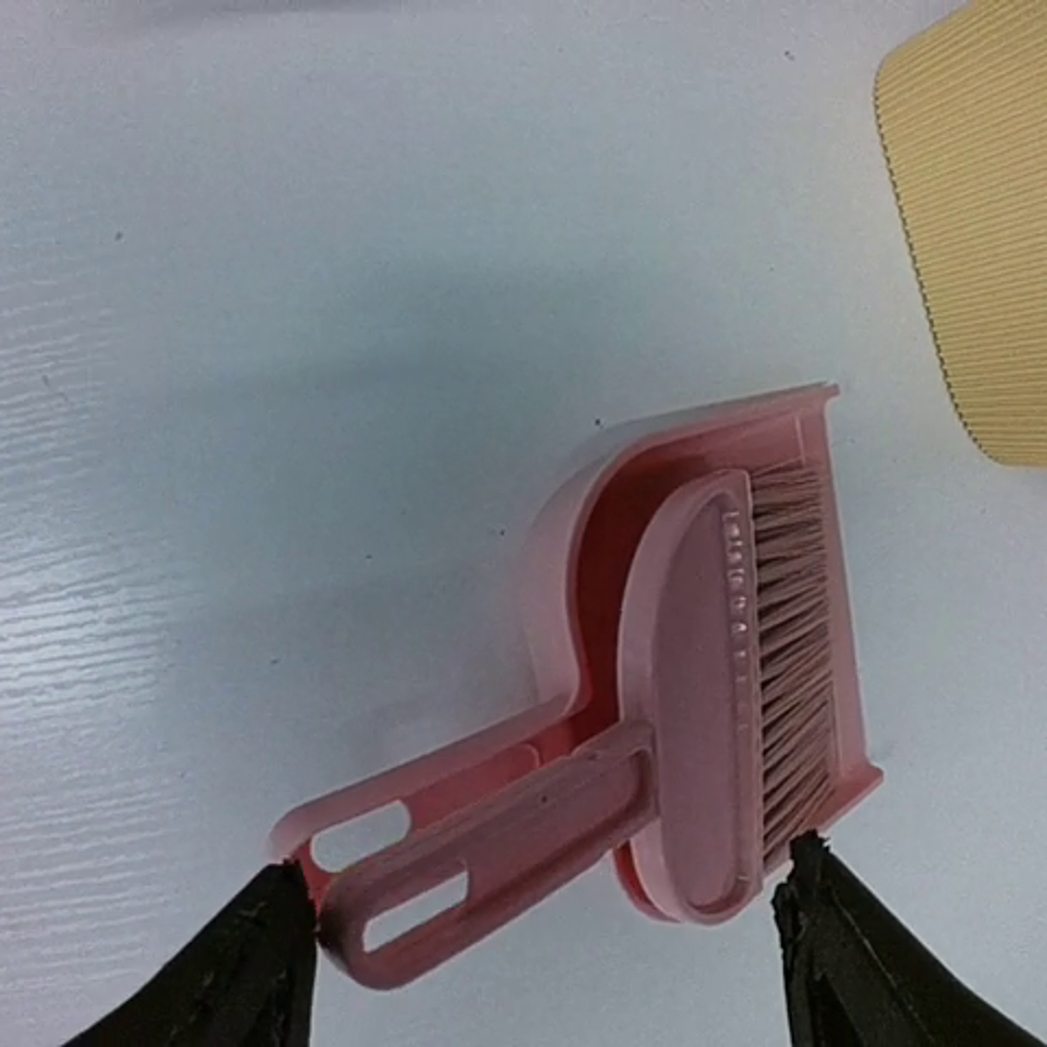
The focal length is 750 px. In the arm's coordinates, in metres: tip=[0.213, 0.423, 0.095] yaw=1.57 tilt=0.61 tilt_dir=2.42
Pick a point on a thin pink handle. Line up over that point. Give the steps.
Thin pink handle: at (524, 840)
Going straight down, the gripper lands at: (474, 832)
Error right in the picture ≈ 0.011 m
Error up in the picture ≈ -0.006 m
Picture right, in the arm's axes = (cos(yaw), sin(yaw)) = (cos(1.57), sin(1.57)) = (0.001, 1.000)
Picture up, in the arm's axes = (-sin(yaw), cos(yaw)) = (-1.000, 0.001)
Move = error right * picture right + error up * picture up = 0.011 * (0.001, 1.000) + (-0.006) * (-1.000, 0.001) = (0.006, 0.011) m
New position = tip + move = (0.213, 0.423) + (0.006, 0.011) = (0.219, 0.434) m
Distance to move = sqrt(0.006^2 + 0.011^2) = 0.013 m
Lined up already (within 0.02 m)? 0.013 < 0.02, so yes
